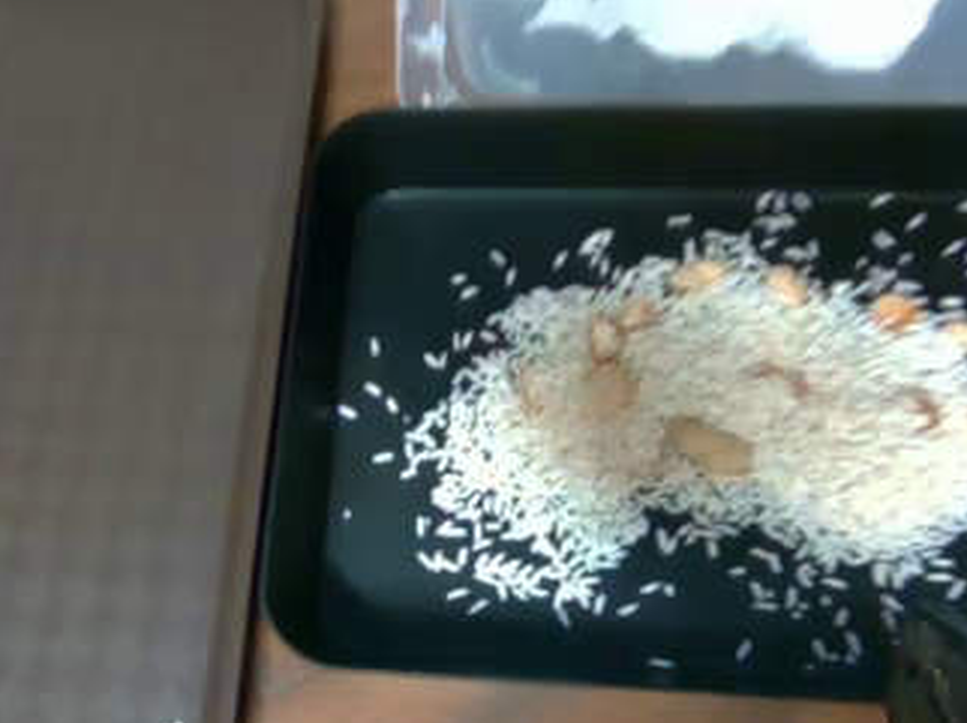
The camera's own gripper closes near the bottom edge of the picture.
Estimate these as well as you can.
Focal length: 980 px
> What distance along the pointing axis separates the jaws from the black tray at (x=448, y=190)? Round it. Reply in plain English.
The approach-axis offset between the TCP and the black tray at (x=448, y=190) is 29 centimeters.
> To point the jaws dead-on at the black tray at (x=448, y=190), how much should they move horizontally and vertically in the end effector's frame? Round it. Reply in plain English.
To center the black tray at (x=448, y=190) on the tool axis, the gripper moves 2 centimeters right and 3 centimeters down.
